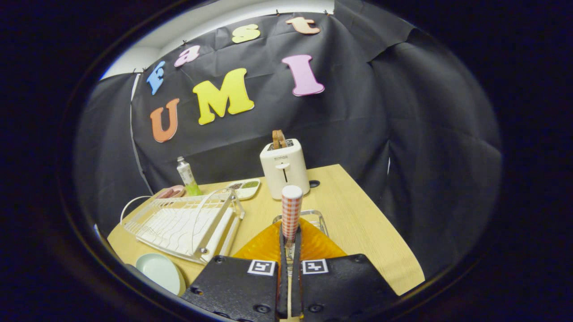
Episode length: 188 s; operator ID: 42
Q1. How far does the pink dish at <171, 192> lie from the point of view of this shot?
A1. 22.7 in

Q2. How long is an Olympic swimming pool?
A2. 50 metres

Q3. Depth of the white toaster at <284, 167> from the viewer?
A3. 15.4 in

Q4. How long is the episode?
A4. 188 s

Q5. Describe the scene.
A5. A gripper with orange fingers is over a light wooden table, with a red-and-white patterned handle in front of it. On the table are a white toaster with bread sticking out, a white rack, a bottle and a pale plate. Colourful letters are fixed to the black cloth behind.

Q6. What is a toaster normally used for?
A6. Browning slices of bread

